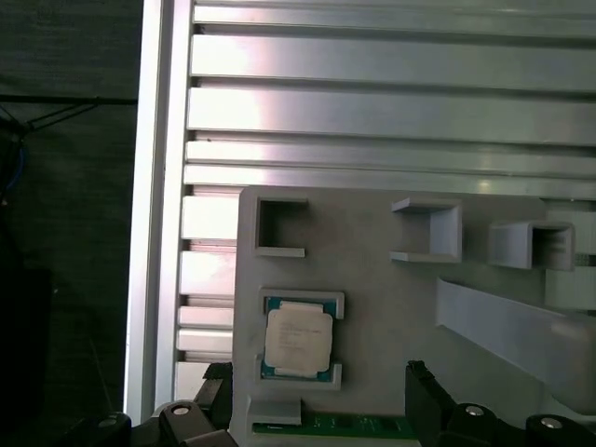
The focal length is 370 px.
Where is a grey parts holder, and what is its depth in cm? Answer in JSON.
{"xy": [509, 246], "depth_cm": 23.6}
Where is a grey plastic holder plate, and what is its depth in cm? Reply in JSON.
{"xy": [348, 230], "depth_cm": 26.0}
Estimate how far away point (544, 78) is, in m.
0.268
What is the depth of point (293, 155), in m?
0.270
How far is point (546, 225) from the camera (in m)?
0.221
